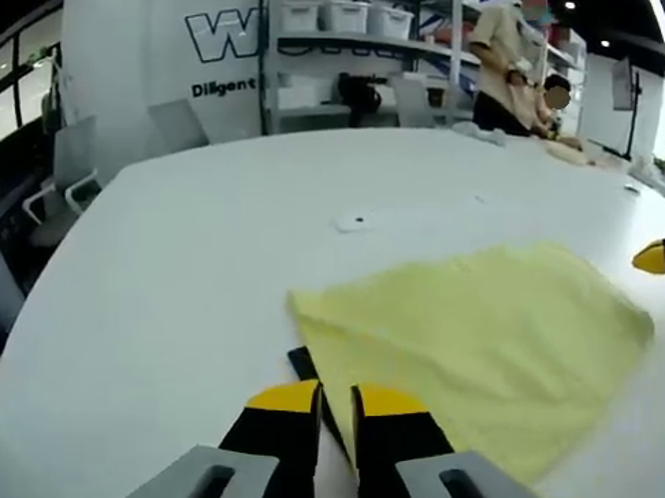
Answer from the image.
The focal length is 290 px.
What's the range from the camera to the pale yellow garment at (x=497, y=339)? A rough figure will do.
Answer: approx. 19 centimeters
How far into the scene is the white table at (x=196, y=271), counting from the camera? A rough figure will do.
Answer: approx. 28 centimeters
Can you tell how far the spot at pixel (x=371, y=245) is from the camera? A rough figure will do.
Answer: approx. 32 centimeters
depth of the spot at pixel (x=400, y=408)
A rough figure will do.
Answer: approx. 7 centimeters
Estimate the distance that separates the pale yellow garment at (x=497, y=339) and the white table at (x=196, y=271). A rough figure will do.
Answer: approx. 29 centimeters
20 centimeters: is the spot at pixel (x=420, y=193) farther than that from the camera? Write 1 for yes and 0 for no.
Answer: 1
